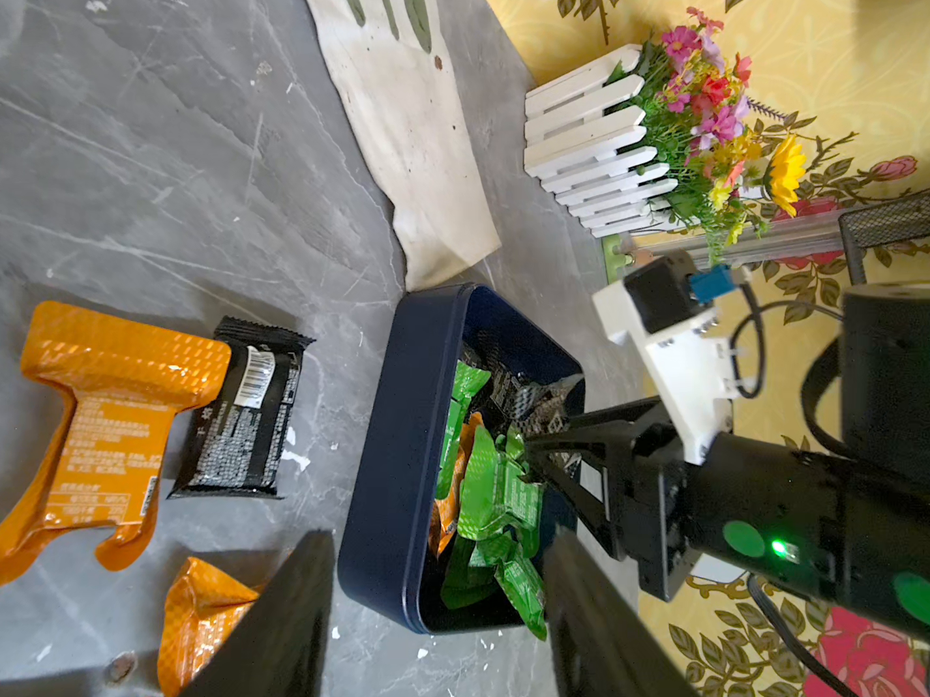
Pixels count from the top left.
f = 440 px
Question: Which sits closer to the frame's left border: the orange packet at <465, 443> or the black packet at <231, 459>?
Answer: the black packet

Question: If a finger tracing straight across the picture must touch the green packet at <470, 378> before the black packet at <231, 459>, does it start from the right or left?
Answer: right

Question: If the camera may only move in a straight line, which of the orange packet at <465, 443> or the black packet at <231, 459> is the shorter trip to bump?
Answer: the black packet

